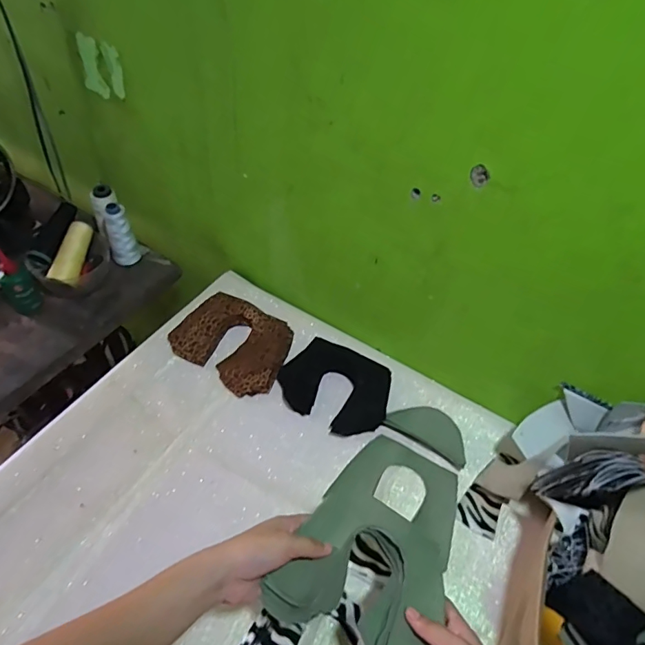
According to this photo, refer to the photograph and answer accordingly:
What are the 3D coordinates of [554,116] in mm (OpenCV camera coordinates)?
(208, -185, 420)

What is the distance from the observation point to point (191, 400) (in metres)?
0.669

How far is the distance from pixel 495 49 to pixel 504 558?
0.549 m

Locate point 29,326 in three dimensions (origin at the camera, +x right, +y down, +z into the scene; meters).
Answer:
(-0.454, 0.006, 0.725)

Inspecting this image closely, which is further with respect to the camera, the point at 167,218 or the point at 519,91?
the point at 167,218

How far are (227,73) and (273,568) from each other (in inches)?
21.91

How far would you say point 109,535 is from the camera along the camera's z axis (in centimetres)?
55.1

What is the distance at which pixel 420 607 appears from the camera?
437 mm

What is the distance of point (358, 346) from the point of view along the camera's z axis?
0.751 metres

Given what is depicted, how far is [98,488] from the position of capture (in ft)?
1.904

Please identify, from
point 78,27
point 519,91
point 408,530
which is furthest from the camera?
point 78,27

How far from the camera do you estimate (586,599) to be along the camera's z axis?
1.419ft

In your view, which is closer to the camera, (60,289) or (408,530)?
(408,530)

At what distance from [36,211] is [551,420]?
950 millimetres

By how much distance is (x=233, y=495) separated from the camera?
0.594 metres

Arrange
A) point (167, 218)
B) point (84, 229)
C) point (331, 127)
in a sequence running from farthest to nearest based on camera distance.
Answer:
1. point (167, 218)
2. point (84, 229)
3. point (331, 127)

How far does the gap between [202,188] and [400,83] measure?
1.300 feet

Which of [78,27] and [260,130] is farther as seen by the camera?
[78,27]

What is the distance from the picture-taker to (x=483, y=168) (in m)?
0.481

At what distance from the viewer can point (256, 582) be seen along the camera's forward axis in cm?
42.5

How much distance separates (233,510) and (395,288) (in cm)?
36.1

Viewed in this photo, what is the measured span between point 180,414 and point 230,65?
0.458 meters

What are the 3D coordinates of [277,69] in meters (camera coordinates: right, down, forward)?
(-0.052, -0.293, 0.541)
